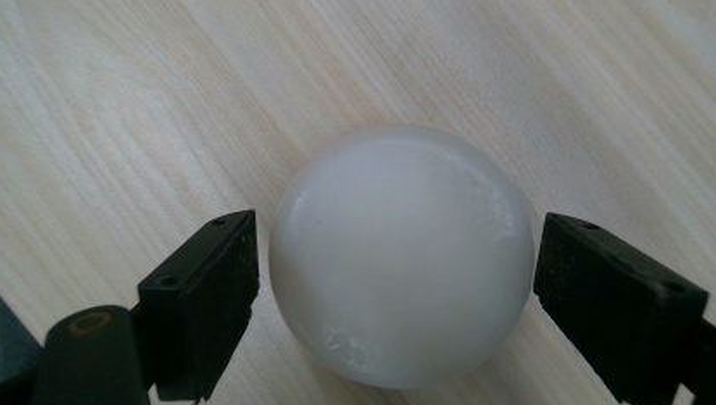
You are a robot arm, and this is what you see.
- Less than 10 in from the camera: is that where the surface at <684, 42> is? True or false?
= True
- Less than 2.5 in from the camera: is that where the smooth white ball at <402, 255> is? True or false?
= False
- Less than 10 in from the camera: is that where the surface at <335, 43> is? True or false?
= True
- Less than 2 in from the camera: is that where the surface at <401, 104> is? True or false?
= False
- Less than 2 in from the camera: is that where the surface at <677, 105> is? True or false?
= False
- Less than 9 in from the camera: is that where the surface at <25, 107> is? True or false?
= True
